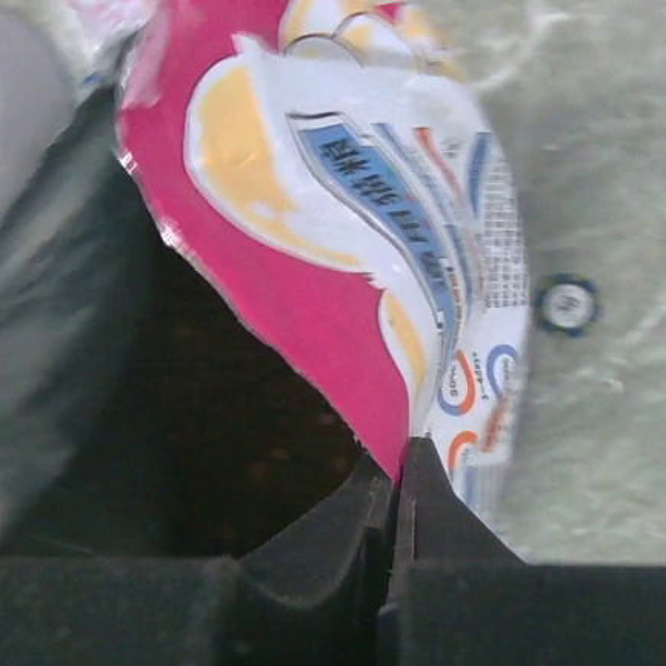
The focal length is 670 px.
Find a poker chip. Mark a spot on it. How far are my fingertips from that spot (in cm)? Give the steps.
Where the fingertips would meet: pixel (403, 450), depth ≈ 14.9 cm
Poker chip: pixel (568, 293), depth ≈ 41.6 cm
Forward = object depth - fingertip depth = 41.6 - 14.9 = 26.7 cm
Right of the fingertips ≈ 9.2 cm
Down from the fingertips ≈ -6.4 cm
Total distance = √(forward² + right² + down²) = √(26.7² + 9.2² + (-6.4)²) = 29.0 cm
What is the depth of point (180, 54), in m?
0.133
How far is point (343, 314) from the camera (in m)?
0.139
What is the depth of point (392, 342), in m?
0.146
